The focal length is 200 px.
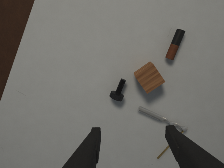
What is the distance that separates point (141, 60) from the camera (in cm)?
34.0

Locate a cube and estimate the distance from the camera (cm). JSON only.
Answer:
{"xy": [149, 77], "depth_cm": 31.2}

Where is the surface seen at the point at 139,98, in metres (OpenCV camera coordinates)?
(0.050, 0.026, 0.357)

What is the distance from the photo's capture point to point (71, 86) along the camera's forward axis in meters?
0.356

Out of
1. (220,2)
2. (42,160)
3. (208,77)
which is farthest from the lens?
(42,160)

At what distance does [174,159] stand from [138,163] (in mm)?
71

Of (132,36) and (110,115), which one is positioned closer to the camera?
(132,36)

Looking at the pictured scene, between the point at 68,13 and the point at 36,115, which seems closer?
the point at 68,13

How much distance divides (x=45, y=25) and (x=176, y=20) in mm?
219

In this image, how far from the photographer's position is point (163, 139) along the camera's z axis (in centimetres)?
37.6

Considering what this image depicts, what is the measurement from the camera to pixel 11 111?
37.2 centimetres

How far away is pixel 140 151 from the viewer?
384 millimetres

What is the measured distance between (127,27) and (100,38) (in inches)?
1.92

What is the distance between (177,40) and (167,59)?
0.038 metres

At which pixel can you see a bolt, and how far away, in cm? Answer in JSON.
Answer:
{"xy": [118, 92], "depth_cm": 33.9}

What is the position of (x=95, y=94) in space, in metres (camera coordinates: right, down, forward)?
(-0.030, 0.020, 0.358)

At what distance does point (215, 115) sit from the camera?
360 mm

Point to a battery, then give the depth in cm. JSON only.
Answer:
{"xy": [175, 44], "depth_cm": 31.8}

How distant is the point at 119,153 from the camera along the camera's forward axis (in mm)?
386

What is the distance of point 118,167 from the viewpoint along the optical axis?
0.395 metres
